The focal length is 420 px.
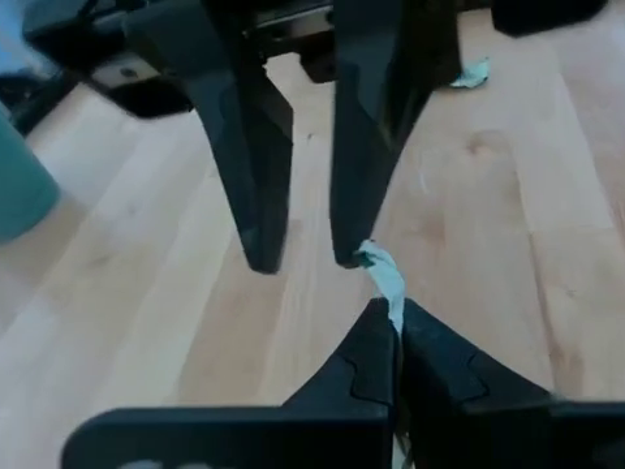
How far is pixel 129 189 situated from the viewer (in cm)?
35.9

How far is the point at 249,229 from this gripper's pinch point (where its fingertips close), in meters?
0.042

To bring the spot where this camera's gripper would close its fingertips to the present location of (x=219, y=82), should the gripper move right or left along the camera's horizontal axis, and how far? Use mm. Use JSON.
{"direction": "left", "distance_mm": 45}

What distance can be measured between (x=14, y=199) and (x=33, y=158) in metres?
0.039

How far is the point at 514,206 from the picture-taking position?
24.2 cm

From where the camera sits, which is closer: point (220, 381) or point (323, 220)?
point (220, 381)

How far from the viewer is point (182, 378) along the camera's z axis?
0.743 feet

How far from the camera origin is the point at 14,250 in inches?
13.53

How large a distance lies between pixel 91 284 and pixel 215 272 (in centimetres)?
9.0

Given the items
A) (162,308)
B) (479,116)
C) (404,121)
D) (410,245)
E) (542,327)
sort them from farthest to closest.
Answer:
(479,116)
(162,308)
(410,245)
(542,327)
(404,121)

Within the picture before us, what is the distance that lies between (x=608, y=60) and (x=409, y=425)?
0.355 meters

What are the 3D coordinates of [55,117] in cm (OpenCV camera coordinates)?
(-28.4, -12.9, 49.1)

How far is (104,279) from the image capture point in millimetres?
295

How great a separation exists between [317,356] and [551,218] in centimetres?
15.2

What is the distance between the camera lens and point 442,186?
10.56 inches

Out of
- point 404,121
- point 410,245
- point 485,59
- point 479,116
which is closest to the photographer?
point 404,121

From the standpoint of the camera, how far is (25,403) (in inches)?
9.60

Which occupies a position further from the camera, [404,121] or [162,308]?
[162,308]

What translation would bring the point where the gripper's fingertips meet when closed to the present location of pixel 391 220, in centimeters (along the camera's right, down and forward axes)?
(3.0, -2.9, 15.2)

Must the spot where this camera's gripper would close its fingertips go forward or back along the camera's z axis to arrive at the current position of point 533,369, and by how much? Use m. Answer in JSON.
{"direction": "forward", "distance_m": 0.071}

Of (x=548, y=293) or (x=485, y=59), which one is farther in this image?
(x=485, y=59)

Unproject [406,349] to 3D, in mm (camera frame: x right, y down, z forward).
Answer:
(19, 23, 83)

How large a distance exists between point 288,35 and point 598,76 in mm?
278

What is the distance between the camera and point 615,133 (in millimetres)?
259

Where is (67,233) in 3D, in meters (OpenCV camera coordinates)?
(-0.188, 0.000, 0.341)

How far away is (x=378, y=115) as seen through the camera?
0.338ft

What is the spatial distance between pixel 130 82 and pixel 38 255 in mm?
225
